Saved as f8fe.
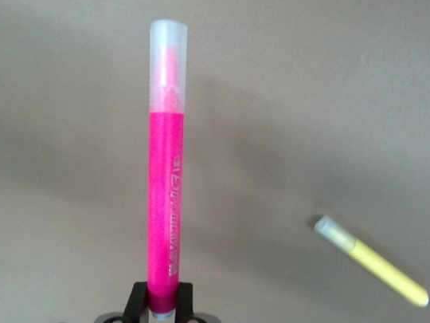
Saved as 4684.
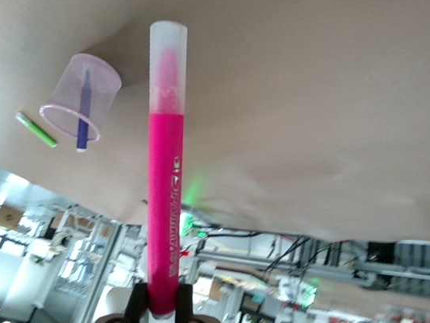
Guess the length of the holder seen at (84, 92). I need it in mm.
129 mm

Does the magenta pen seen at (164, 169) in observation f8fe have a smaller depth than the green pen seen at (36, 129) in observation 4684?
Yes

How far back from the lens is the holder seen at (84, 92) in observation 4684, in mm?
433 mm

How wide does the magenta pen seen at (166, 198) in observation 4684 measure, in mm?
15 mm

